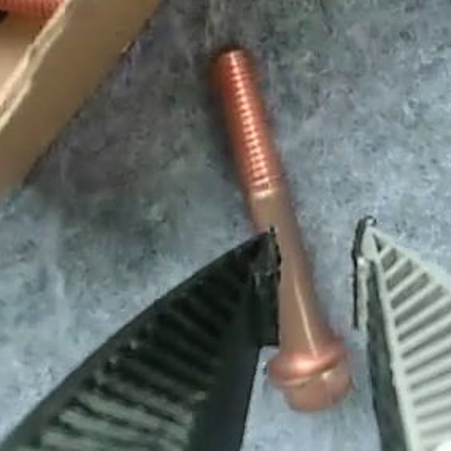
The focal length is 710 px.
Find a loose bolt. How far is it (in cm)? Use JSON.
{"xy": [264, 178], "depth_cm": 15.3}
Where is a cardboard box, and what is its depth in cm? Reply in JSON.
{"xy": [50, 69], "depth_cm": 11.7}
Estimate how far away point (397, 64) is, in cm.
15.3
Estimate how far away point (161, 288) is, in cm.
16.5
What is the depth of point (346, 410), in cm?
16.4
